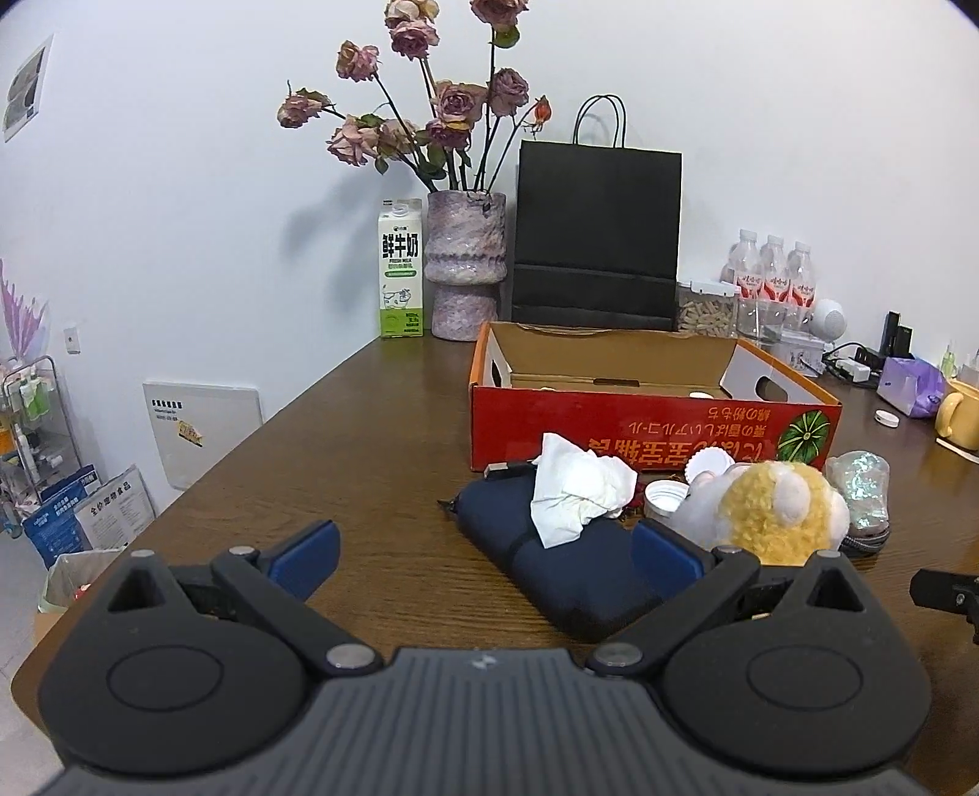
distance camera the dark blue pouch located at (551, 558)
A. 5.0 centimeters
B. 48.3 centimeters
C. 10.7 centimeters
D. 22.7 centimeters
D.
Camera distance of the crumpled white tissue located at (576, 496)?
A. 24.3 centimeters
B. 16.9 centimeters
A.
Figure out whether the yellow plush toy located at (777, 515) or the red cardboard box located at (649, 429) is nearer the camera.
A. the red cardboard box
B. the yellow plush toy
B.
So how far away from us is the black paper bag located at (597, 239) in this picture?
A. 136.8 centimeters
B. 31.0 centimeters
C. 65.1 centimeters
C.
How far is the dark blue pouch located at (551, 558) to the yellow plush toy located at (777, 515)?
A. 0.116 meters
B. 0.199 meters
A.
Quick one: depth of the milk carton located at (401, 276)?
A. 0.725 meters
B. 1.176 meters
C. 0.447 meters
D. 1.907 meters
A.
